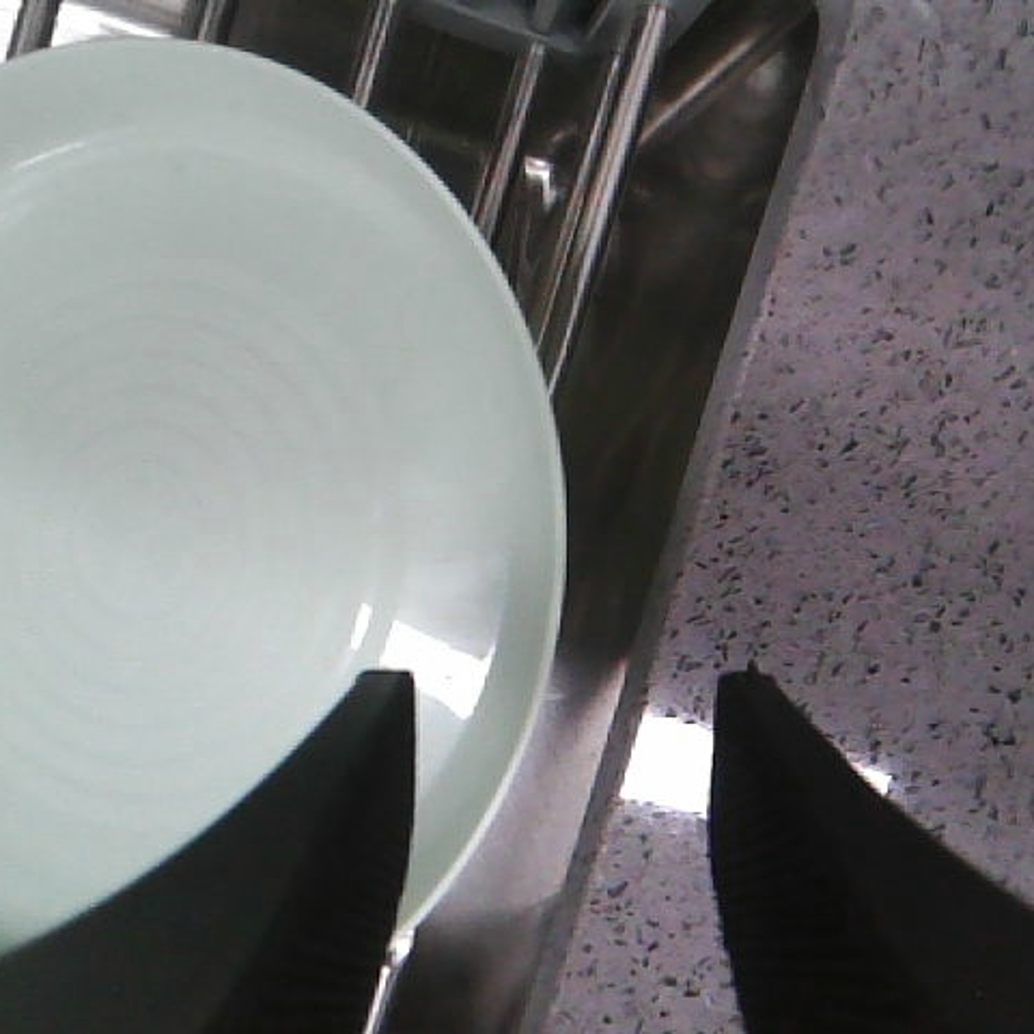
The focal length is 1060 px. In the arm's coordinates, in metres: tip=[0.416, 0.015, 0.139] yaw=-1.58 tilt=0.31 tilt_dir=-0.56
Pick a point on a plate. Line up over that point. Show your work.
Plate: at (220, 451)
Going straight down, the gripper lands at: (502, 612)
Error right in the picture ≈ -0.052 m
Error up in the picture ≈ 0.025 m
Picture right, in the arm's axes = (cos(yaw), sin(yaw)) = (cos(-1.58), sin(-1.58)) = (-0.009, -1.000)
Picture up, in the arm's axes = (-sin(yaw), cos(yaw)) = (1.000, -0.009)
Move = error right × picture right + error up × picture up = -0.052 × (-0.009, -1.000) + 0.025 × (1.000, -0.009) = (0.025, 0.052) m
Goal = tip + move = (0.416, 0.015) + (0.025, 0.052) = (0.441, 0.067) m
Length of the move = √(0.025² + 0.052²) = 0.058 m
Lined up to begin with (within 0.02 m)? 0.058 ≥ 0.02, so no
